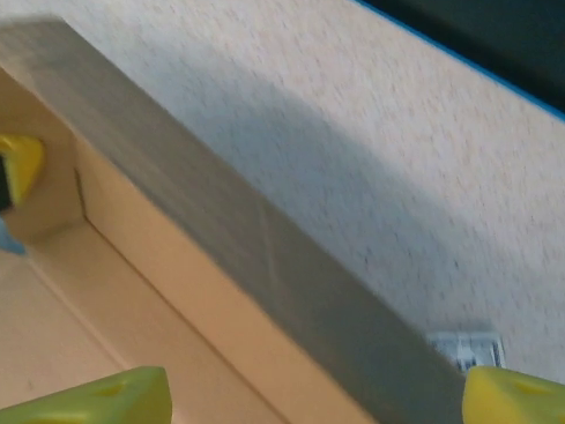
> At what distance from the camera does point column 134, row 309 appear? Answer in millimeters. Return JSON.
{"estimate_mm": 326}
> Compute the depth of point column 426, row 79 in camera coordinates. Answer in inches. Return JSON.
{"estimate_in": 18.7}
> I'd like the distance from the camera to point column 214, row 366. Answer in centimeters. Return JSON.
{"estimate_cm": 31.1}
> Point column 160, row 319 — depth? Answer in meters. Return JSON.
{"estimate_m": 0.324}
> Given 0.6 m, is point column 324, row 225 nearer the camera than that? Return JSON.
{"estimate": true}
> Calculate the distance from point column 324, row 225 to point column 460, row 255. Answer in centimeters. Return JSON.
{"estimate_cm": 12.3}
